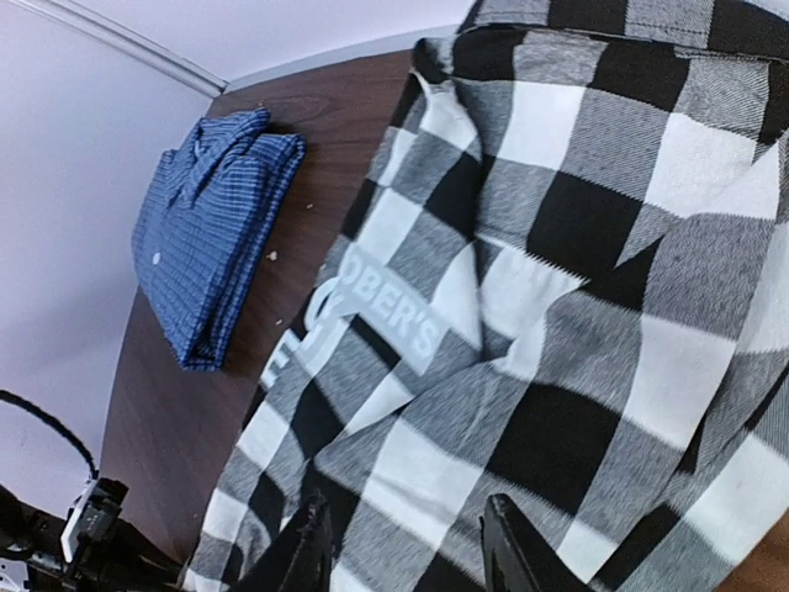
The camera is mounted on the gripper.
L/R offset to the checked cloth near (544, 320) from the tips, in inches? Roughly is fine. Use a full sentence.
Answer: In the left-right direction, the checked cloth near (544, 320) is displaced from the claw by 2 inches right.
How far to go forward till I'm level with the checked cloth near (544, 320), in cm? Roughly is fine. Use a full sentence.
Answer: Along the gripper's pointing direction, the checked cloth near (544, 320) lies ahead of the fingertips by 7 centimeters.
